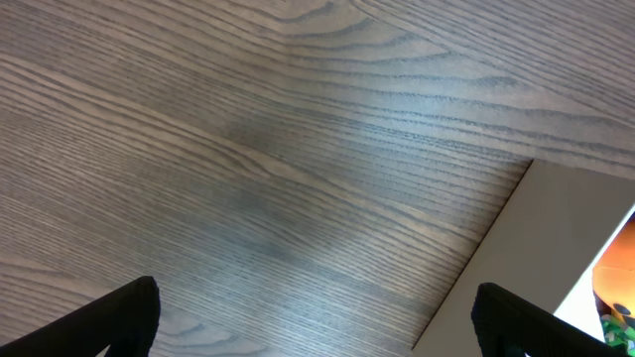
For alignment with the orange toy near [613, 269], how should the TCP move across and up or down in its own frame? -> 19.4 centimeters right; 7.2 centimeters down
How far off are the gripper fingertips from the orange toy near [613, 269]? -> approx 22.6 centimeters
